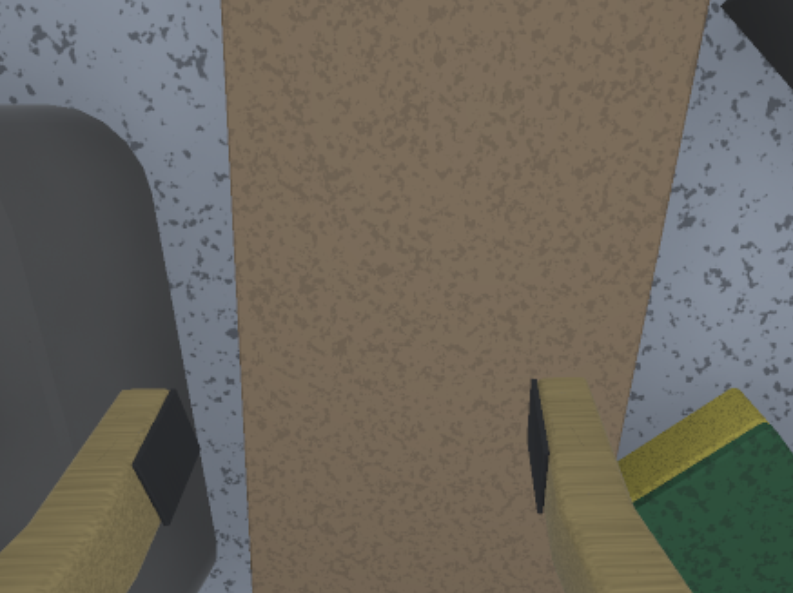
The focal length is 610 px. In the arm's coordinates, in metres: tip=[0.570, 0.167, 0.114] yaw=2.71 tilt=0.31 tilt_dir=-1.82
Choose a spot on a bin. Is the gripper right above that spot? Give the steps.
Bin: pixel (82, 347)
Going straight down, the gripper lands at: (401, 318)
Error right in the picture ~ -0.086 m
Error up in the picture ~ -0.003 m
Picture right, in the arm's axes = (cos(yaw), sin(yaw)) = (cos(2.71), sin(2.71)) = (-0.908, 0.418)
Picture up, in the arm's axes = (-sin(yaw), cos(yaw)) = (-0.418, -0.908)
Move = error right * picture right + error up * picture up = -0.086 * (-0.908, 0.418) + (-0.003) * (-0.418, -0.908) = (0.079, -0.033) m
Goal = tip + move = (0.570, 0.167) + (0.079, -0.033) = (0.649, 0.134) m
Distance to move = sqrt(0.079**2 + (-0.033)**2) = 0.086 m
Lined up (within 0.02 m)? 0.086 >= 0.02, so no
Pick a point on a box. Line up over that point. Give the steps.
Box: pixel (434, 278)
Going straight down, the gripper lands at: (401, 318)
Error right in the picture ~ 0.010 m
Error up in the picture ~ 0.011 m
Picture right, in the arm's axes = (cos(yaw), sin(yaw)) = (cos(2.71), sin(2.71)) = (-0.908, 0.418)
Picture up, in the arm's axes = (-sin(yaw), cos(yaw)) = (-0.418, -0.908)
Move = error right * picture right + error up * picture up = 0.010 * (-0.908, 0.418) + 0.011 * (-0.418, -0.908) = (-0.014, -0.006) m
Goal = tip + move = (0.570, 0.167) + (-0.014, -0.006) = (0.556, 0.161) m
Distance to move = sqrt((-0.014)**2 + (-0.006)**2) = 0.015 m
Lined up before the move (within 0.02 m)? 0.015 < 0.02, so yes
